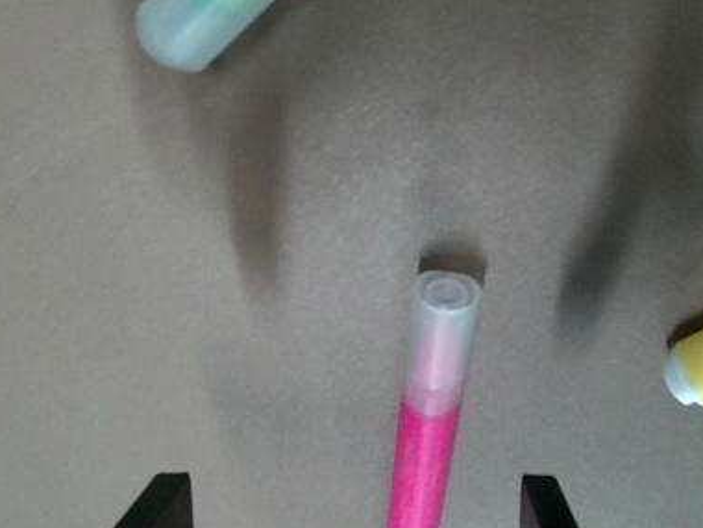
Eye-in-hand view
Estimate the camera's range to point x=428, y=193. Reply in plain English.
In this image, the depth of point x=428, y=193 is roughly 15.5 centimetres.
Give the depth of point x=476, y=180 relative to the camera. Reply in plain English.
The distance between the lens and point x=476, y=180 is 15.1 centimetres.
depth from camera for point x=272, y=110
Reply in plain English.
The camera's distance to point x=272, y=110 comes out to 15.0 centimetres.
